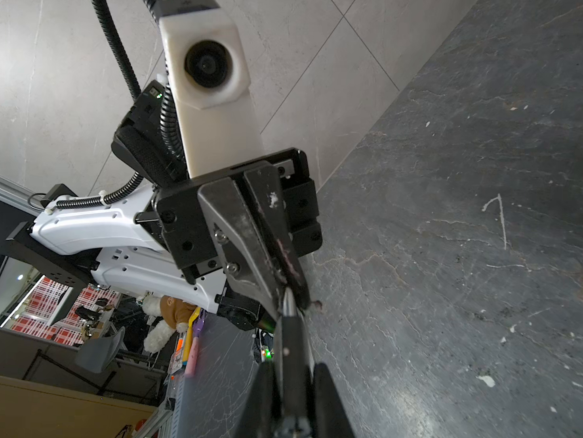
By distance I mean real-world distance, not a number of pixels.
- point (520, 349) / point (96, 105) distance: 77.9 cm
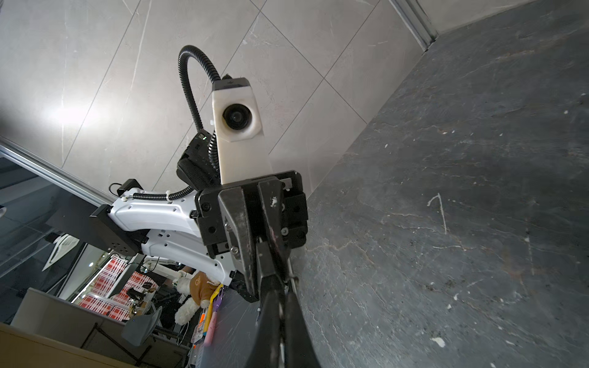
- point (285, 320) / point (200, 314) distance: 99.1 cm
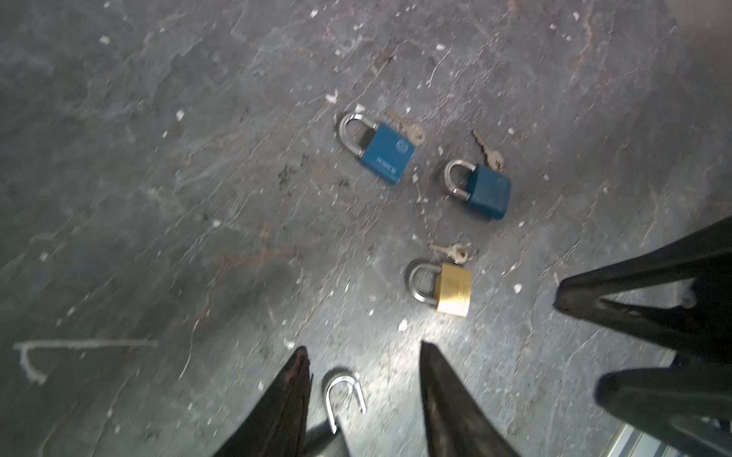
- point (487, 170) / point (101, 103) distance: 29.4 cm
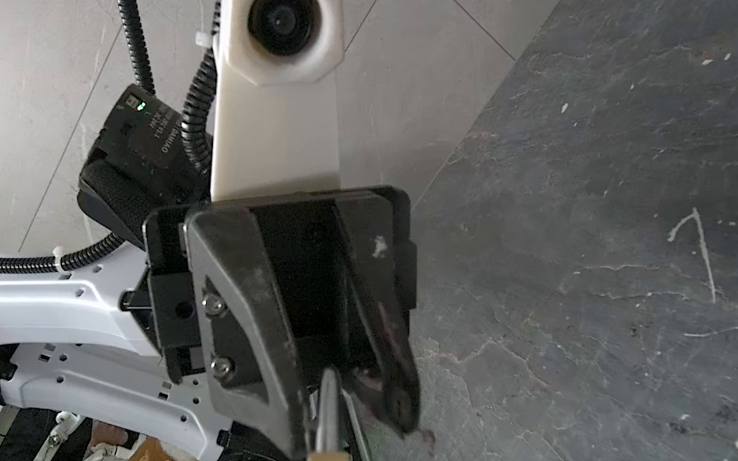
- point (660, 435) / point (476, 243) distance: 26.2 cm
